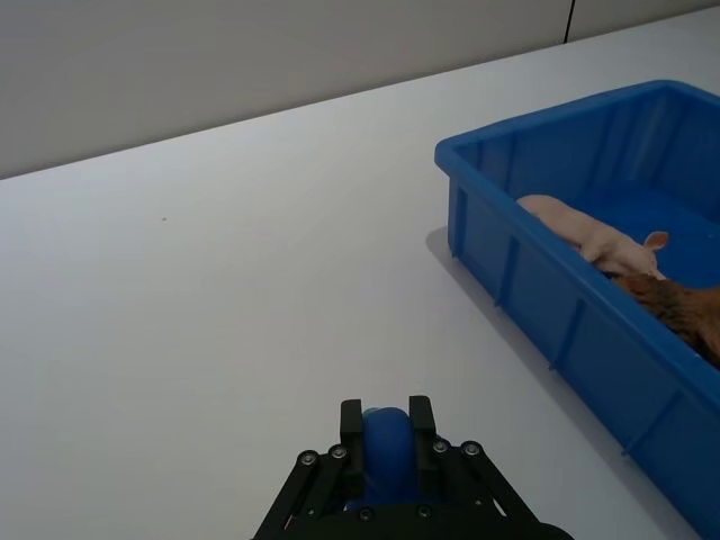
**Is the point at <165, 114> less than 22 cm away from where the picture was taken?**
no

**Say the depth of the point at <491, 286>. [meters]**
Its depth is about 0.249 m.

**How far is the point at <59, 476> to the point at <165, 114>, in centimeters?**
Around 32.0 cm, point to point.

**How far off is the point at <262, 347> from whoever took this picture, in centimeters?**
Depth: 23.6 cm.

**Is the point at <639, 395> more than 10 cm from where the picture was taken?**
yes

